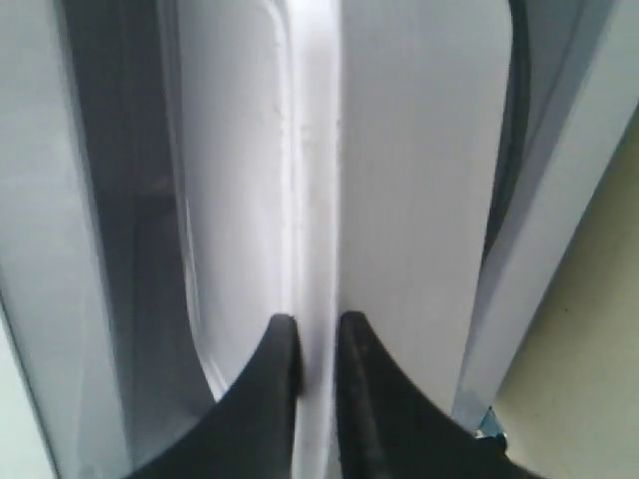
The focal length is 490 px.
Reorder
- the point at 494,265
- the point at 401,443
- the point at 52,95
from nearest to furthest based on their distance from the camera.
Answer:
the point at 401,443
the point at 52,95
the point at 494,265

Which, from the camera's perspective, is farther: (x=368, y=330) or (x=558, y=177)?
(x=558, y=177)

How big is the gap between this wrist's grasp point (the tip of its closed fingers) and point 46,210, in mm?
92

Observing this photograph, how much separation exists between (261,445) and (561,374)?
25.5cm

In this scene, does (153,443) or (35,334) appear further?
(153,443)

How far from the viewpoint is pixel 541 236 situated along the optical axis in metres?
0.224

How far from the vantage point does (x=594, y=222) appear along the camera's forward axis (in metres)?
0.243

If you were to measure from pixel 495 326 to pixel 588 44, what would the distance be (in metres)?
0.144

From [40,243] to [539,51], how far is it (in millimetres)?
193

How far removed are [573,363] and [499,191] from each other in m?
0.112

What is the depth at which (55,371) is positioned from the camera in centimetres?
18.6

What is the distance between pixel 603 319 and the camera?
24.3cm

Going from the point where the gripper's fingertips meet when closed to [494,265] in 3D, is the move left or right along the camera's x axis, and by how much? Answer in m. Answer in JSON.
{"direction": "right", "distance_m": 0.085}

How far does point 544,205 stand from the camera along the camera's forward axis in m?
0.213

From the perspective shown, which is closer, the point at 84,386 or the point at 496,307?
the point at 84,386

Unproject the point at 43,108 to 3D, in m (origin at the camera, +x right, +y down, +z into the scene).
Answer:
(-0.073, -0.029, 0.133)

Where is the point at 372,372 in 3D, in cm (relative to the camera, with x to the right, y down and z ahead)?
(1.0, 2.8, 8.8)

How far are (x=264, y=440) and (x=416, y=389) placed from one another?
0.029m

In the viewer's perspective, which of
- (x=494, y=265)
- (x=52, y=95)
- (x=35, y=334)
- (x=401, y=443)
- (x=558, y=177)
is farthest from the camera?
(x=494, y=265)

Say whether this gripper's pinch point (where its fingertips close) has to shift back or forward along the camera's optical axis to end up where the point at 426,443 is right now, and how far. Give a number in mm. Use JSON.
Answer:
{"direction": "back", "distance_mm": 54}

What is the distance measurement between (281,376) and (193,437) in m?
0.022

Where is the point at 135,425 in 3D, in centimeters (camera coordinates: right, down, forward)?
(-8.8, 10.1, 24.1)

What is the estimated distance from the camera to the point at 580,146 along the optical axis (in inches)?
7.81

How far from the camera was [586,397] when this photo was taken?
0.842ft

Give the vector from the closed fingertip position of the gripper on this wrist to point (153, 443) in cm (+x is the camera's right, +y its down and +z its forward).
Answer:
(-8.3, 8.3, 13.2)

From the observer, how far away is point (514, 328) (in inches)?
10.35

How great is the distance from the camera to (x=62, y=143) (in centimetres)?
14.0
